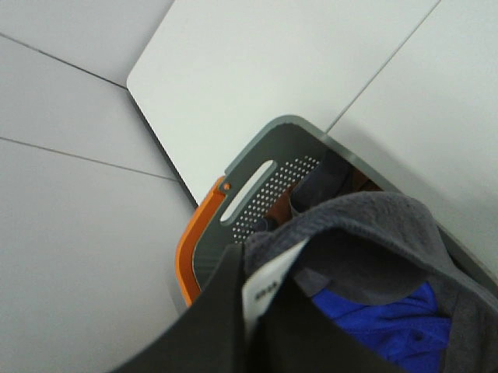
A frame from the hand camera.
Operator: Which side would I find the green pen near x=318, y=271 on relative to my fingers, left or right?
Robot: I'd need a view that shows the green pen, and this one doesn't.
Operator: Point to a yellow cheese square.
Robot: I don't see any yellow cheese square in this image.
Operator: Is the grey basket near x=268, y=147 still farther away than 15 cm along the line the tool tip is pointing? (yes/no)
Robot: yes
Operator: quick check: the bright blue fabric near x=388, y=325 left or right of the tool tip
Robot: Hmm, right.
